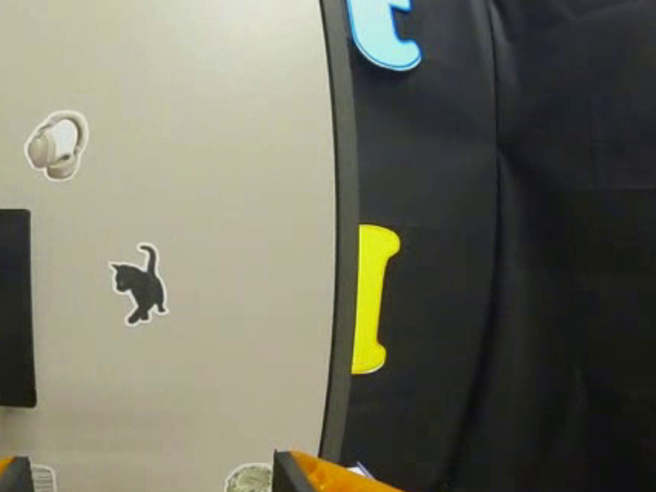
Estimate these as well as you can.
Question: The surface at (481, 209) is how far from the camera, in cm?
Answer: 88.9 cm.

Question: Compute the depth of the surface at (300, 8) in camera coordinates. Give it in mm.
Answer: Depth: 310 mm.

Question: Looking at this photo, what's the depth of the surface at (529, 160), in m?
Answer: Looks like 0.867 m.

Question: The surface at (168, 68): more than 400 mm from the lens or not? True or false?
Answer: false

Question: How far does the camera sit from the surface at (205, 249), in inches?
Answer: Looks like 11.7 in.

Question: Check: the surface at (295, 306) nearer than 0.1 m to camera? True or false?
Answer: false

